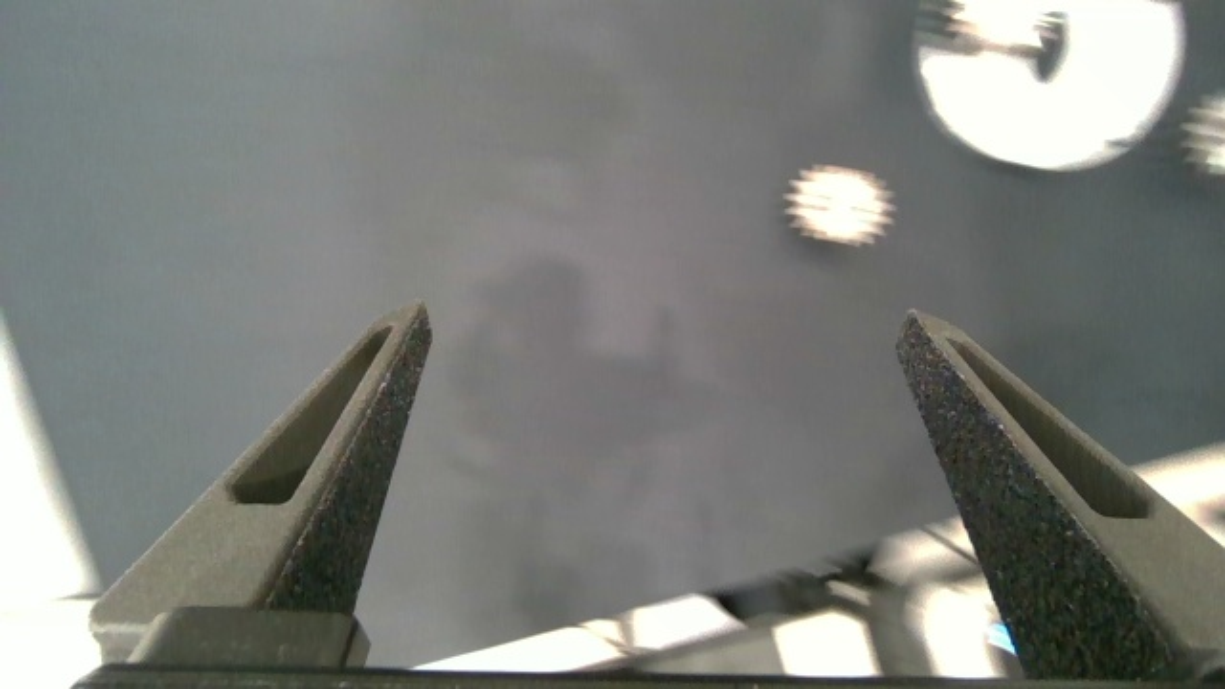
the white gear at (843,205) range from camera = 36 cm
